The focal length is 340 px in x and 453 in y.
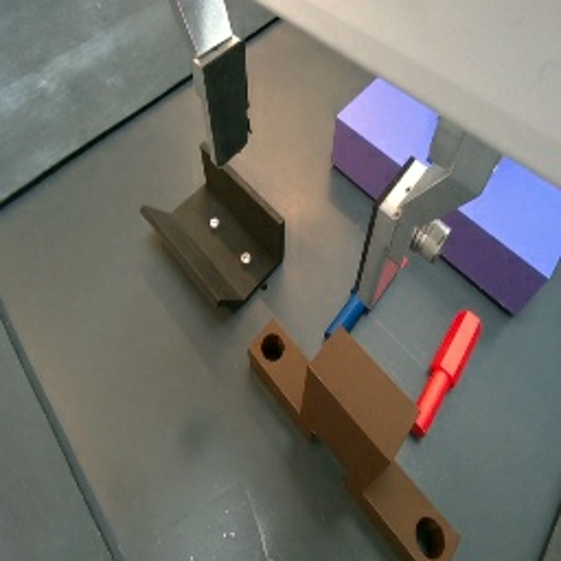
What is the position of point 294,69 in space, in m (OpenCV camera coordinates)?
(0.030, -0.234, 0.502)

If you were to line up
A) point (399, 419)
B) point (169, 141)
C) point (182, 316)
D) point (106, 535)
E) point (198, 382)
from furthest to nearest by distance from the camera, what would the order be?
point (169, 141) → point (182, 316) → point (198, 382) → point (106, 535) → point (399, 419)

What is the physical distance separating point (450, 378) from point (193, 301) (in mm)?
238

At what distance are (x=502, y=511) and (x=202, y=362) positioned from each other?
0.257m

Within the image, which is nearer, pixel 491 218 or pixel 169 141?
pixel 491 218

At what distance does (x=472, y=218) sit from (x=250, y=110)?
292 mm

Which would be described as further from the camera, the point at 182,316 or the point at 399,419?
the point at 182,316

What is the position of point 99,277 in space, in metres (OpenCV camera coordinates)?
(-0.180, -0.002, 0.351)

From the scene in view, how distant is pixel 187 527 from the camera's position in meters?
0.256

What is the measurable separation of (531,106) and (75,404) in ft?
1.106

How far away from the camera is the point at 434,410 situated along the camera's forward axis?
0.908 ft

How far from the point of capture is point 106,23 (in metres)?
0.427

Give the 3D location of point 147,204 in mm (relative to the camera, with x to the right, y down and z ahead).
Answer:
(-145, -65, 392)

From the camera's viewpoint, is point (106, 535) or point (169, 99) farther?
point (169, 99)

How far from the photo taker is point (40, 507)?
0.237 meters

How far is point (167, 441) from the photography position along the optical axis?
0.924 ft

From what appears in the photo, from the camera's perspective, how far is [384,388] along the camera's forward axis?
19.7 cm

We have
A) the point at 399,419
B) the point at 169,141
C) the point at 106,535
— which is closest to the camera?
the point at 399,419

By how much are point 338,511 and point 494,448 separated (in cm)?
13.6

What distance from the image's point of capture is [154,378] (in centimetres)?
30.5

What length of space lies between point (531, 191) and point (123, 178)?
437 millimetres

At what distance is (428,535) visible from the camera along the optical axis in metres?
0.249

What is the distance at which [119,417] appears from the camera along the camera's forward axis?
0.290 metres
